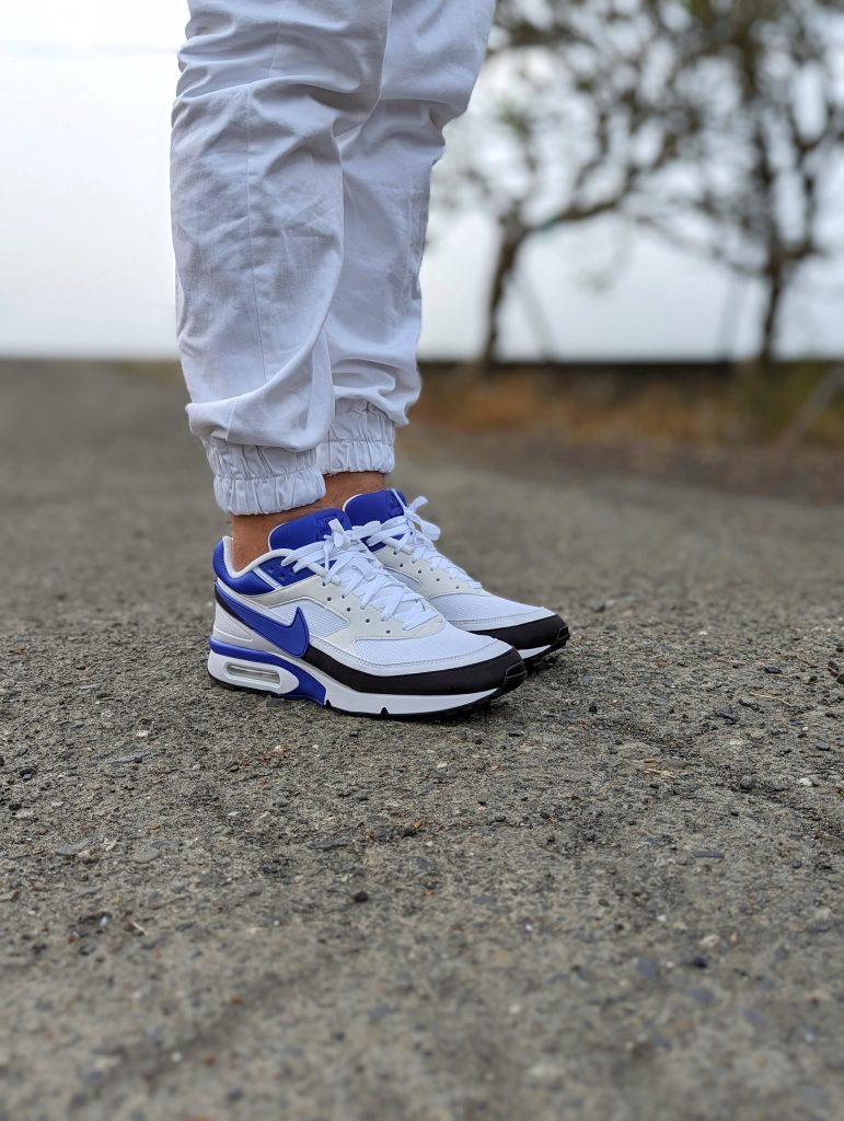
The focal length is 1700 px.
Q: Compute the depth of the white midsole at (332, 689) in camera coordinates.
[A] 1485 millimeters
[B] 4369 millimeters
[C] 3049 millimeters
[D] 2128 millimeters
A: A
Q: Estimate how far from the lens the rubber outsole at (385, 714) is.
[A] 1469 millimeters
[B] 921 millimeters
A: A
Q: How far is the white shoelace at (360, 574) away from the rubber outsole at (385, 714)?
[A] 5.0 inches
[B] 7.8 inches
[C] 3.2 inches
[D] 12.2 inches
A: A
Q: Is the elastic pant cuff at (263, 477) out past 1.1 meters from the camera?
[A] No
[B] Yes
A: B
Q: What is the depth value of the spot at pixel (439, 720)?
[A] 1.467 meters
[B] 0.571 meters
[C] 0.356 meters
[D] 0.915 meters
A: A
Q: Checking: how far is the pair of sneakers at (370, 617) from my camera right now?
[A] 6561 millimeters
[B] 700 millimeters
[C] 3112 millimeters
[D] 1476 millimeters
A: D
